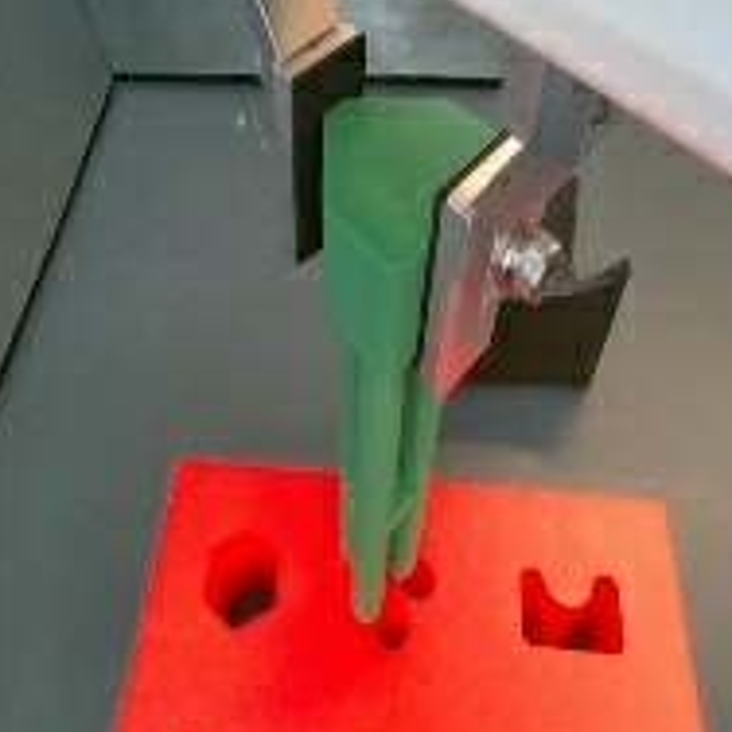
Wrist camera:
[request] So is the point at (438, 698) further from the camera than 0.3 meters, would you say?
[reply] No
[request] If I'm looking through this camera, how far away is the point at (75, 621)? Round it.
[reply] Approx. 0.30 meters
[request] Now determine: the point at (48, 589) or the point at (535, 601), which is farther from the camera?
[reply] The point at (48, 589)
[request] Say the depth of the point at (282, 539). Round it.
[reply] Approx. 0.27 meters
[request] Guess how far the point at (659, 527) is from the lens. Round it.
[reply] Approx. 0.28 meters
[request] Tell me the distance from the camera to the point at (181, 445). Round it.
[reply] Approx. 0.36 meters
[request] Not the pixel distance, the real one: how far is the point at (181, 445) from the point at (438, 698)? Round it.
[reply] Approx. 0.19 meters
